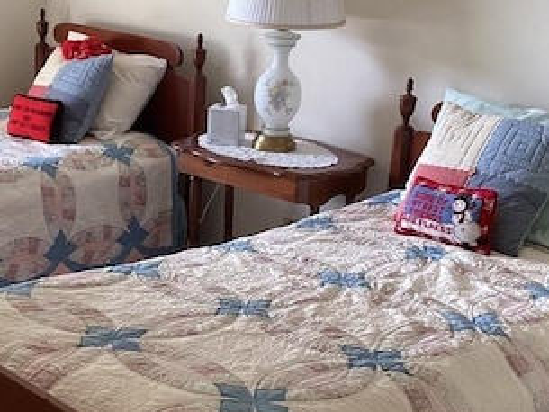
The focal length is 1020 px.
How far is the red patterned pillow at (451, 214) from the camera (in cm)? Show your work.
Edges: (399, 204), (494, 223)
Physical span: about 26.0 cm
Apparent span = sqrt((494 - 399)^2 + (223 - 204)^2) = 97 px
Distance = focal length * physical span / apparent span = 1020 * 26.0 / 97 = 273.4 cm
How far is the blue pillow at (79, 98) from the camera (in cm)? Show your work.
Edges: (97, 55), (60, 143)
Physical span: about 36.0 cm
Apparent span = sqrt((97 - 60)^2 + (143 - 55)^2) = 95 px
Distance = focal length * physical span / apparent span = 1020 * 36.0 / 95 = 386.5 cm
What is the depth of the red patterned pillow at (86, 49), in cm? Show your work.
Edges: (61, 51), (110, 46)
Physical span: about 19.5 cm
Apparent span = sqrt((110 - 61)^2 + (51 - 46)^2) = 49 px
Distance = focal length * physical span / apparent span = 1020 * 19.5 / 49 = 405.9 cm
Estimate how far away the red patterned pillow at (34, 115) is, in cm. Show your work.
Edges: (8, 113), (61, 123)
Physical span: about 20.3 cm
Apparent span = sqrt((61 - 8)^2 + (123 - 113)^2) = 54 px
Distance = focal length * physical span / apparent span = 1020 * 20.3 / 54 = 383.4 cm
